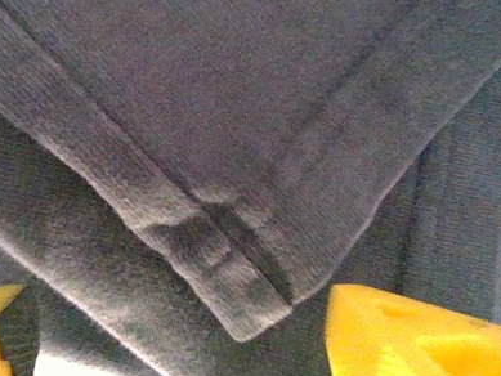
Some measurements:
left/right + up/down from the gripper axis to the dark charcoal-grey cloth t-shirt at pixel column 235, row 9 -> Right 1.2 centimetres, then up 4.5 centimetres
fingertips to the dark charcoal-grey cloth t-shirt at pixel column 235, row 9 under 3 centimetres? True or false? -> False
